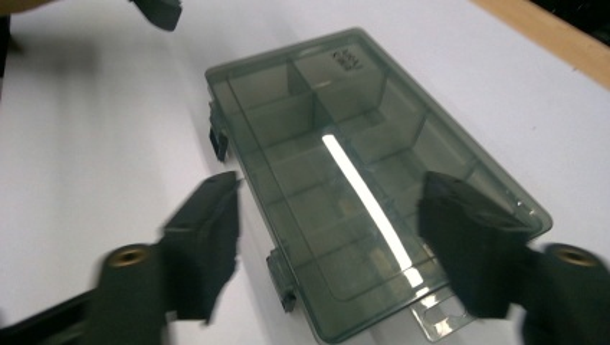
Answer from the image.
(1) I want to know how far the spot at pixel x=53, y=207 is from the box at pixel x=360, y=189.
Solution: 0.210 metres
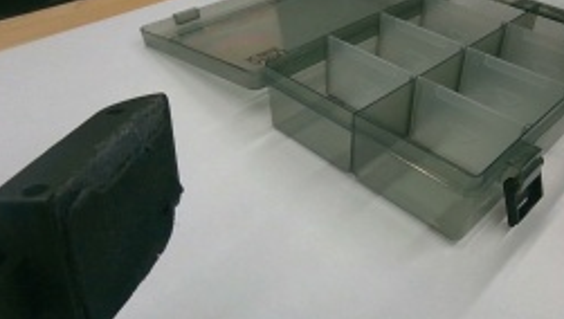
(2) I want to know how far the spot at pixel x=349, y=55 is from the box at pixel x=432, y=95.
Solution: 0.058 metres
